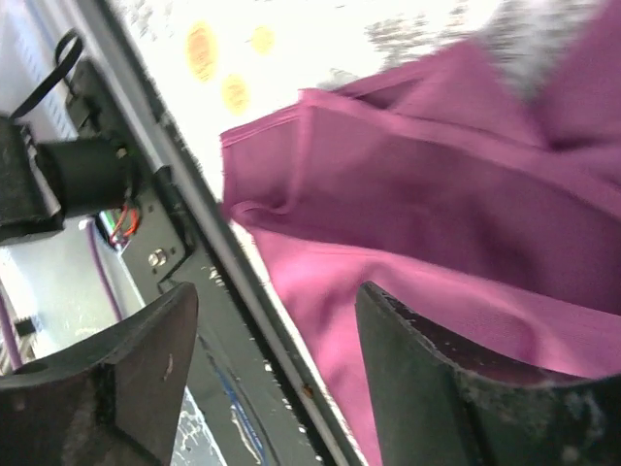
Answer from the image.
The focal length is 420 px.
1. Along the viewing direction, how far away is the surface at (383, 30)?
1: 19.5 centimetres
2: 39.2 centimetres
1: 19.5 centimetres
2. Quick one: depth of the surface at (238, 323)?
1: 59.4 centimetres
2: 30.8 centimetres
3: 221.6 centimetres
4: 114.8 centimetres
2: 30.8 centimetres
3. Which is farther from the spot the photo was taken from, the surface at (74, 22) or the surface at (459, 32)?
1: the surface at (459, 32)
2: the surface at (74, 22)
2: the surface at (74, 22)
4. Which is the closer of the two, the surface at (596, 308) or the surface at (392, 83)?
1: the surface at (392, 83)
2: the surface at (596, 308)
2: the surface at (596, 308)
5. Depth of the surface at (54, 349) from the viewer?
1: 61.2 centimetres
2: 123.7 centimetres
3: 30.3 centimetres
1: 61.2 centimetres
